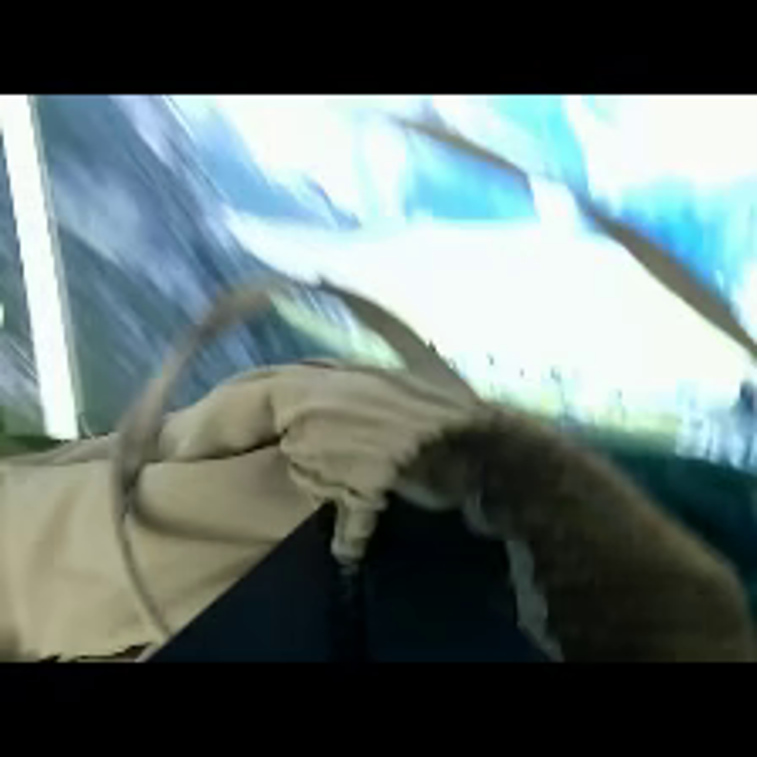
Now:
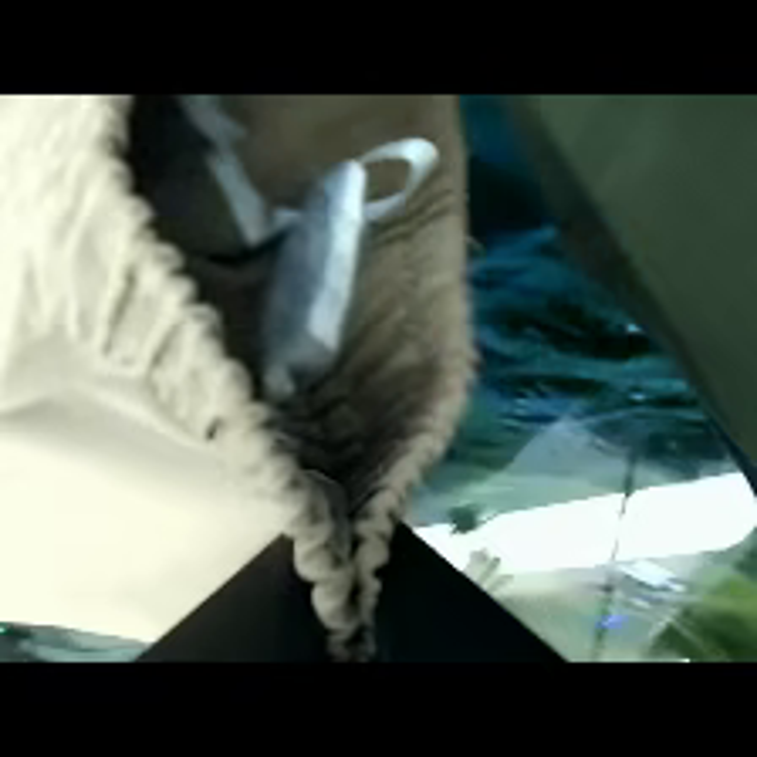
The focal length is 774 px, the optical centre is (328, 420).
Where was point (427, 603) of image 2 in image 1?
on the gripper
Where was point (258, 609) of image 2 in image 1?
on the gripper
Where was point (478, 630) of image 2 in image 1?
on the gripper
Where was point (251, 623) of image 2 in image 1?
on the gripper
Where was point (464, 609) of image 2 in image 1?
on the gripper
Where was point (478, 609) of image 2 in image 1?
on the gripper
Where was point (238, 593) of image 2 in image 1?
on the gripper
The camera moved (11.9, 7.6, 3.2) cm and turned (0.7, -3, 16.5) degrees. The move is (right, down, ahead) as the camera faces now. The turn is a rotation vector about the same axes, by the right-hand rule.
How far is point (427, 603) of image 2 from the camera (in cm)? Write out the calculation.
Same point in image 1: it moves with the camera, so can't triangulate
Estimated depth ≈ 11.6 cm
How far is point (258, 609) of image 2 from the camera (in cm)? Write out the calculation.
Same point in image 1: it moves with the camera, so can't triangulate
Estimated depth ≈ 11.4 cm
